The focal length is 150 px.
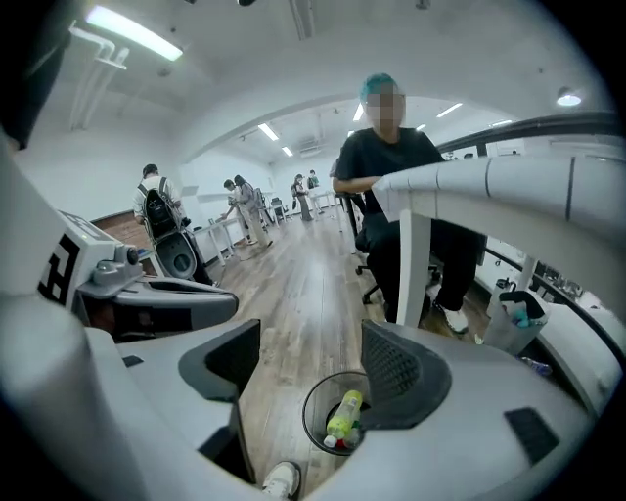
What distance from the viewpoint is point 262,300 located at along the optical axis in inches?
48.61

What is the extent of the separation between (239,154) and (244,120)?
280.6 centimetres

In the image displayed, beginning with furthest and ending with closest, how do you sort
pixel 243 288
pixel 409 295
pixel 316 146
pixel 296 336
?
1. pixel 316 146
2. pixel 243 288
3. pixel 296 336
4. pixel 409 295

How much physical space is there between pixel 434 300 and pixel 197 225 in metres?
3.61

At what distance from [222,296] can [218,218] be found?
3.80 m

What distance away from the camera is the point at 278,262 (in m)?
2.00

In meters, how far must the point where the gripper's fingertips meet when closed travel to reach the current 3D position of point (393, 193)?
0.29

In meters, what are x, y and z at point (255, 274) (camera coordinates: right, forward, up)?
(-0.697, 1.806, -0.352)

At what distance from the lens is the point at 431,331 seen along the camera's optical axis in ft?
1.91

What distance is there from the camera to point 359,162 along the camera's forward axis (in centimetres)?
64.6

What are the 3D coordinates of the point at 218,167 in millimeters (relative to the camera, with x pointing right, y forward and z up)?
(-2359, 3174, 2042)

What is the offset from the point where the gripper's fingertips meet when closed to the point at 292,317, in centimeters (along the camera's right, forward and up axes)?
(-11.4, 86.6, -44.2)

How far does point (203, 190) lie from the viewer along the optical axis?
272.6cm

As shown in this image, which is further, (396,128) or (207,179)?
(207,179)

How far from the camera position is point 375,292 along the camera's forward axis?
39.44 inches

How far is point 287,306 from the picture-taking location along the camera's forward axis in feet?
3.59

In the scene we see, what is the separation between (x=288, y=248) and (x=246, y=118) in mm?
2201

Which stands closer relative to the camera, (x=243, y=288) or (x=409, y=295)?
(x=409, y=295)

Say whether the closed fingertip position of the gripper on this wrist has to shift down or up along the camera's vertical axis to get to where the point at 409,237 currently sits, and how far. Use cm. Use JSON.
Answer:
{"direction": "up", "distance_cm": 7.3}

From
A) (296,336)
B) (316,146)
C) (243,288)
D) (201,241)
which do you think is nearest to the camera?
(296,336)

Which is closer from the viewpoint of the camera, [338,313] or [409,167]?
[409,167]

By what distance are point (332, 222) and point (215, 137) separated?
3018 mm

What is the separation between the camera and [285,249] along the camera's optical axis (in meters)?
2.51

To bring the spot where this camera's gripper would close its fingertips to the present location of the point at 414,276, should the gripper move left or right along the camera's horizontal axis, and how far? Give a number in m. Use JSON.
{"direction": "right", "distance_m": 0.244}

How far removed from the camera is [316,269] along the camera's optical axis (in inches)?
61.44

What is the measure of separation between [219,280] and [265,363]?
1.59 meters

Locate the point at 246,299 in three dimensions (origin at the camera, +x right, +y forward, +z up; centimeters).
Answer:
(-60.2, 129.7, -50.4)
